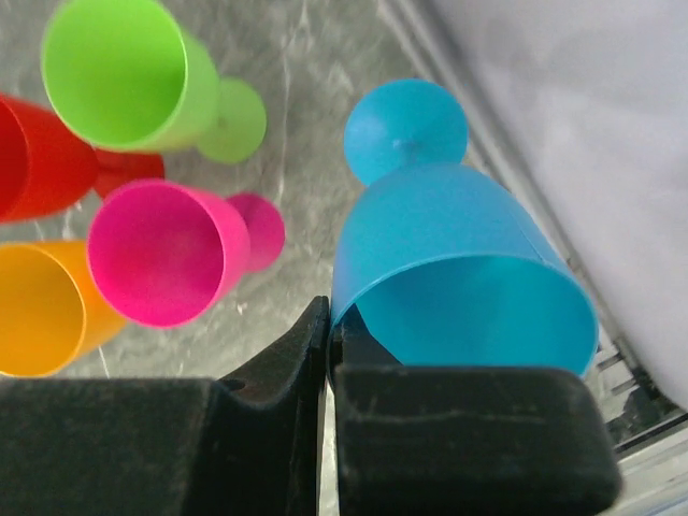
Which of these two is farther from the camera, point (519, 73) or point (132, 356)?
point (132, 356)

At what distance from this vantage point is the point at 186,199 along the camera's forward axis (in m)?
0.270

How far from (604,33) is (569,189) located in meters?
0.148

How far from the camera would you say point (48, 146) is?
25.1cm

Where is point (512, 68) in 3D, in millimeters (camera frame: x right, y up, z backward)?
(114, 133, -298)

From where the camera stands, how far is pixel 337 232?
395 millimetres

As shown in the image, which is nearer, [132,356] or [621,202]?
[621,202]

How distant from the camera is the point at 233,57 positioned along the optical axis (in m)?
0.380

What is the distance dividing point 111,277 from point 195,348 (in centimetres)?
18.9

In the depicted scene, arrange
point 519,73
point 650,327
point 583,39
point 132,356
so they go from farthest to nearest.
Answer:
point 132,356
point 650,327
point 519,73
point 583,39

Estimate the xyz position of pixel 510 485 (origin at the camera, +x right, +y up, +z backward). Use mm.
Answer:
(11, -16, -29)

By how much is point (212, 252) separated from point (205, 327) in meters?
0.117

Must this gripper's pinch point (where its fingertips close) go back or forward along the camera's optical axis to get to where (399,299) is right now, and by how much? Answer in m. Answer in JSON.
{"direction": "forward", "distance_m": 0.031}

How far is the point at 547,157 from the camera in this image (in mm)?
331

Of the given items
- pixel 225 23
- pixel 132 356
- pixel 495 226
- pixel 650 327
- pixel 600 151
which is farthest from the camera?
pixel 132 356

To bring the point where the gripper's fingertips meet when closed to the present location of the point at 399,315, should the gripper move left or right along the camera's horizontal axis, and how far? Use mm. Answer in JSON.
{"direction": "right", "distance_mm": 23}

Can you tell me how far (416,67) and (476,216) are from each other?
29.6cm

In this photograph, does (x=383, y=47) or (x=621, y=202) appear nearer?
(x=621, y=202)

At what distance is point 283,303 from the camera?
408mm

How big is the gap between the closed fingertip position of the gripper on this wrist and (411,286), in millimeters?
45

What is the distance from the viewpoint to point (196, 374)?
424 millimetres

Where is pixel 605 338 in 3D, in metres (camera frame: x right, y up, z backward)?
(0.238, -0.078, -0.393)

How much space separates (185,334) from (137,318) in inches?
7.27

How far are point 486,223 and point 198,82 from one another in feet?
0.635

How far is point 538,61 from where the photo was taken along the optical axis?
0.265m

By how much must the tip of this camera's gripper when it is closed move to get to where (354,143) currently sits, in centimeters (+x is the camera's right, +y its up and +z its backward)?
(0.4, 8.4, -10.6)

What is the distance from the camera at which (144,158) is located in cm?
39.1
